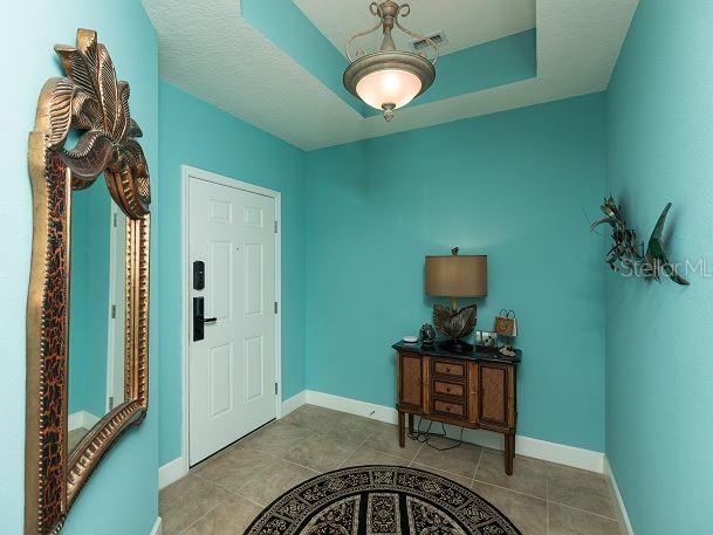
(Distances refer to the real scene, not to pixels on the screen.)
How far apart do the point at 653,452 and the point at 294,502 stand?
1.80m

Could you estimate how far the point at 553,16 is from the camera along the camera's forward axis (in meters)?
1.70

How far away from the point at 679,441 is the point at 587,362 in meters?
1.39

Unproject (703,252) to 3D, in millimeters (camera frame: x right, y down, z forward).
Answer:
(998, -44, 1011)

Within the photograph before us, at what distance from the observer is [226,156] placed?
8.86 ft

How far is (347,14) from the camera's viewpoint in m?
2.14

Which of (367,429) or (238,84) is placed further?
(367,429)

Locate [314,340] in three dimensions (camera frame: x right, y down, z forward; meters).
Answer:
(-0.43, 0.74, 3.56)

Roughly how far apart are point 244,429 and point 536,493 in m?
2.14

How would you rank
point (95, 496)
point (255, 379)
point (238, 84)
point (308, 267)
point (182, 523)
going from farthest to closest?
point (308, 267)
point (255, 379)
point (238, 84)
point (182, 523)
point (95, 496)

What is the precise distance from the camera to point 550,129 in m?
2.55

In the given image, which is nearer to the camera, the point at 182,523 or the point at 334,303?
the point at 182,523

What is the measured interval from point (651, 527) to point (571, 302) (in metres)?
1.37

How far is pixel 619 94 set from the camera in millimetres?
1981

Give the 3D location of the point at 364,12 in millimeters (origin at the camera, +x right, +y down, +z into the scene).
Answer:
(49, -1543, 2117)

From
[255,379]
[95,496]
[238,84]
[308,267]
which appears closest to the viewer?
[95,496]

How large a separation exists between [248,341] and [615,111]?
3.02 m

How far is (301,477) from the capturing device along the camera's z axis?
2306 mm

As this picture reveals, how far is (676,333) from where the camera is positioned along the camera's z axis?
3.97ft

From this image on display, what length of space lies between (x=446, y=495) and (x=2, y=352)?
222 cm

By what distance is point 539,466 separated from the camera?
2.45 m

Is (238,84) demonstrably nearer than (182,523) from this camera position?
No

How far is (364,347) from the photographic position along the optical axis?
3289 millimetres
